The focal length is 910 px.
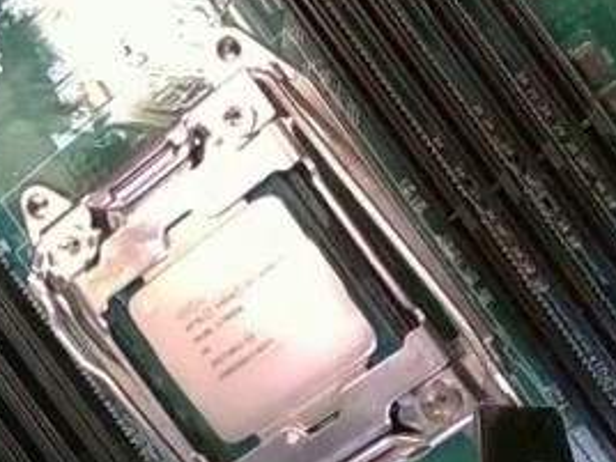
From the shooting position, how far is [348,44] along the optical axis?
172 millimetres

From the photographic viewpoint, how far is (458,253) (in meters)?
0.174

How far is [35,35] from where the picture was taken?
7.86 inches

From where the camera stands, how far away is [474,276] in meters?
0.175

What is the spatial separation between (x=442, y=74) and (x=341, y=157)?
0.026 meters

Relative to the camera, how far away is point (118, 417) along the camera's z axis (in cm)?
21.1

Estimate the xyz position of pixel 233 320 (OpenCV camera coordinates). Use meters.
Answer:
(-0.014, 0.018, 0.187)

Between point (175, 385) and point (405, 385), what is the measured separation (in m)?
0.050

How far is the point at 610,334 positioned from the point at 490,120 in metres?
0.046

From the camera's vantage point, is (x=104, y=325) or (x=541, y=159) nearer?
(x=541, y=159)

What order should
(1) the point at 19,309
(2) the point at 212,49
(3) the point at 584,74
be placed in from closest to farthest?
(3) the point at 584,74 < (2) the point at 212,49 < (1) the point at 19,309

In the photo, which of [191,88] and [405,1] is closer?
[405,1]

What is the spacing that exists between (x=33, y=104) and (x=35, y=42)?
1.3cm

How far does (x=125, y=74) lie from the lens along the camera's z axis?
194mm

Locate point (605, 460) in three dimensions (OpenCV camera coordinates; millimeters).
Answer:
(59, 46, 174)

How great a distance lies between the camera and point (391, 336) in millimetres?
179

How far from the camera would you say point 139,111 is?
195 mm
